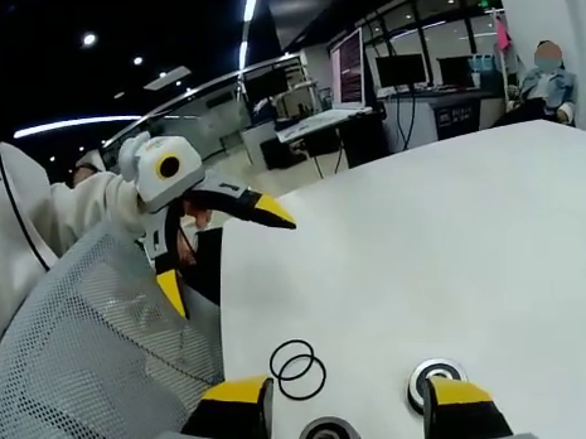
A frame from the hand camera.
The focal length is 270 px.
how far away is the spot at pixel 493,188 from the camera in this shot It's 34.3 centimetres away.
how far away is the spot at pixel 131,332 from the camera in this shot It's 20.2 centimetres away.
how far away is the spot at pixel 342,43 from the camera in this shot It's 72.1 centimetres away.
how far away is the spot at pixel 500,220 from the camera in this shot It's 27.2 centimetres away.
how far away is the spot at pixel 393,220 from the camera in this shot It's 36.0 centimetres away.
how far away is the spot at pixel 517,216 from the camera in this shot It's 26.5 centimetres away.
